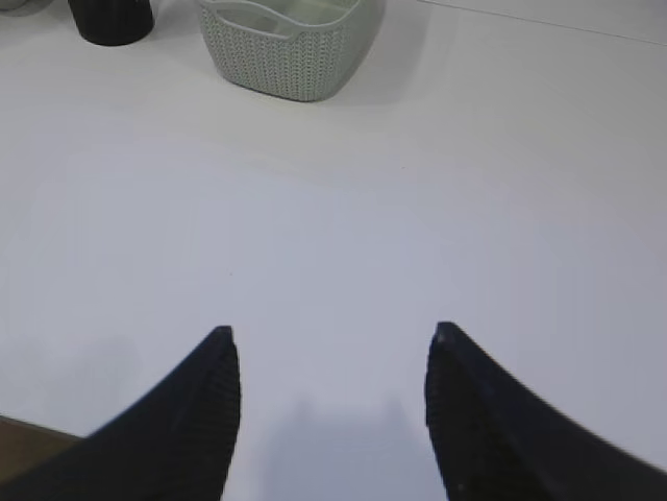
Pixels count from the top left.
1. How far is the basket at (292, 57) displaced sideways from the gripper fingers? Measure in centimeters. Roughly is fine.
I'd say 3 centimeters to the left.
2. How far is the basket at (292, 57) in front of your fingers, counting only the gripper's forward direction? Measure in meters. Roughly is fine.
Estimated 0.38 meters.
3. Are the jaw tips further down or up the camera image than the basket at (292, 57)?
In the camera image, the jaw tips appear further down.
